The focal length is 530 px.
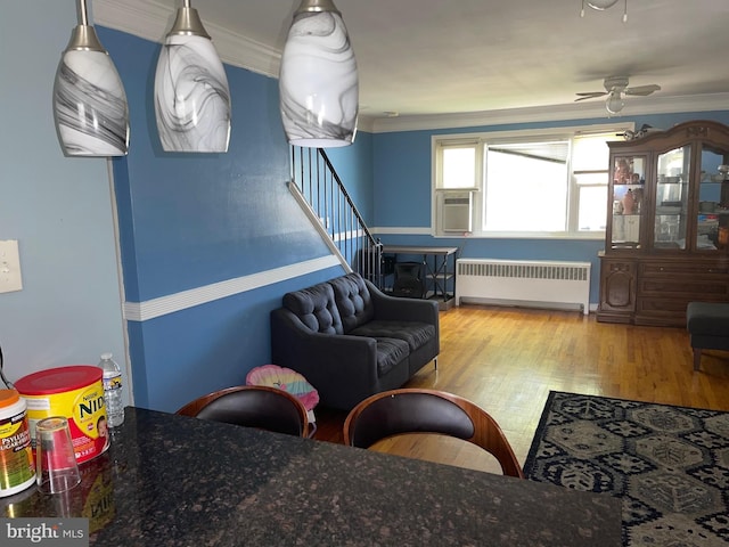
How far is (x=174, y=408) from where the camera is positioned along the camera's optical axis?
2.95 metres

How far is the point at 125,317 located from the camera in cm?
264

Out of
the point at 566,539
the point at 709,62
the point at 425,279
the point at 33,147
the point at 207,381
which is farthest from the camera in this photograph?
the point at 425,279

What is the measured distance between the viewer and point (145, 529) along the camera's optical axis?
97 cm

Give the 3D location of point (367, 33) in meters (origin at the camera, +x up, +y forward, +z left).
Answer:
(1.47, 3.25, -0.02)

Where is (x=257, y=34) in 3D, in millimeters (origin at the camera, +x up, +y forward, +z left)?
(1487, 3299, 664)

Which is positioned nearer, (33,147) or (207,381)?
(33,147)

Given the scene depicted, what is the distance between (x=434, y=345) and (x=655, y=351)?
7.03ft

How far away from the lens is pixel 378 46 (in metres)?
3.52

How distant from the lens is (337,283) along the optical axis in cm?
429

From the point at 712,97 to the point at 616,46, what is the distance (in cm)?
285

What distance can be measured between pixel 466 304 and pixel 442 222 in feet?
3.78

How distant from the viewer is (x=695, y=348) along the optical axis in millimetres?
4281

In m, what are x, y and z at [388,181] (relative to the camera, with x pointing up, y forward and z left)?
(1.28, 7.40, -0.34)

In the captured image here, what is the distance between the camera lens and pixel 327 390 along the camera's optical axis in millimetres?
3502

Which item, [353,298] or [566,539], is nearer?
[566,539]

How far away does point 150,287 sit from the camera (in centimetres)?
272

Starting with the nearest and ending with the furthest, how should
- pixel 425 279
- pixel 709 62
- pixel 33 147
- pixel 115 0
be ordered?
pixel 33 147 → pixel 115 0 → pixel 709 62 → pixel 425 279

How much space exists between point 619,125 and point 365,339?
4528 millimetres

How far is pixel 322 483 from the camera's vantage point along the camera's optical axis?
111cm

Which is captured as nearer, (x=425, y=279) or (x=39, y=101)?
(x=39, y=101)

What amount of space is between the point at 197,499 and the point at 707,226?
19.8ft

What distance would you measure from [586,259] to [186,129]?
634cm
